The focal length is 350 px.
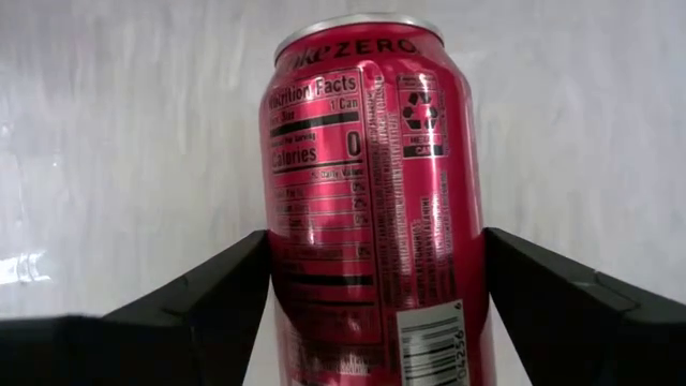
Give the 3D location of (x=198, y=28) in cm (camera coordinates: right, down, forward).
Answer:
(-5.6, -6.3, 13.3)

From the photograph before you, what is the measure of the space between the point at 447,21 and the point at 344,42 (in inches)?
2.81

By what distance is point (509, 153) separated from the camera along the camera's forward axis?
13.0 centimetres

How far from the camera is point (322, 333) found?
78 mm

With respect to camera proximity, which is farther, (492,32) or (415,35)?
(492,32)

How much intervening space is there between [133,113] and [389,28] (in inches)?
4.19

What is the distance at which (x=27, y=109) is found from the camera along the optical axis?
0.14m

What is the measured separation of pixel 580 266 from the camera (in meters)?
0.08

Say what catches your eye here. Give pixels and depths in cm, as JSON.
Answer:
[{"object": "red can", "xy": [370, 204], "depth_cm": 7.5}]

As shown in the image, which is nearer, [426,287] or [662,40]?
[426,287]

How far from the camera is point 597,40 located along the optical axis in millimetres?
129

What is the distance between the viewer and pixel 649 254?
0.13m

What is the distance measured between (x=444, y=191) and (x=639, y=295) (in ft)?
0.14

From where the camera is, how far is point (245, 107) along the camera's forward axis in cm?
13.2

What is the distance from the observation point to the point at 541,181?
13.0 cm

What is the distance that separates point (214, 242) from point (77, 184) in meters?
0.06

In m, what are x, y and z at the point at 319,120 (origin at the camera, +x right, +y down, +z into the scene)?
(-0.005, -0.016, 0.078)
